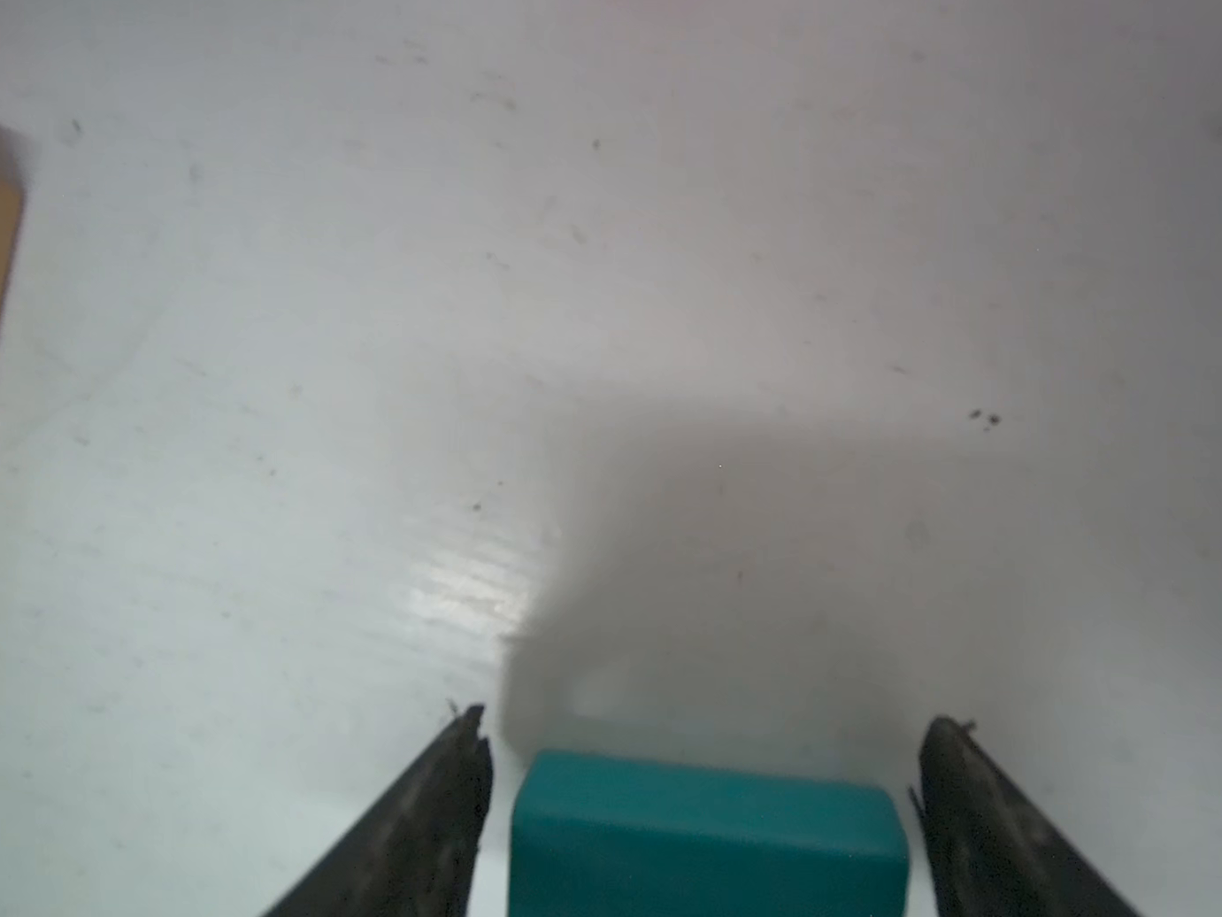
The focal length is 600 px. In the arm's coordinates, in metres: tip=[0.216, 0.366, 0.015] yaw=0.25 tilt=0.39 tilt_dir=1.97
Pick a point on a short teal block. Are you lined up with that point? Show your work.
Short teal block: at (710, 851)
Spot straight below the gripper: (717, 757)
Error right in the image: about 0.000 m
Error up in the image: about -0.004 m
Image right, in the arm's axes = (cos(yaw), sin(yaw)) = (cos(0.25), sin(0.25)) = (0.969, 0.247)
Image up, in the arm's axes = (-sin(yaw), cos(yaw)) = (-0.247, 0.969)
Move = error right * image right + error up * image up = 0.000 * (0.969, 0.247) + (-0.004) * (-0.247, 0.969) = (0.001, -0.004) m
New position = tip + move = (0.216, 0.366) + (0.001, -0.004) = (0.217, 0.362) m
Distance to move = sqrt(0.001^2 + (-0.004)^2) = 0.004 m
Lined up (within 0.02 m)? 0.004 < 0.02, so yes
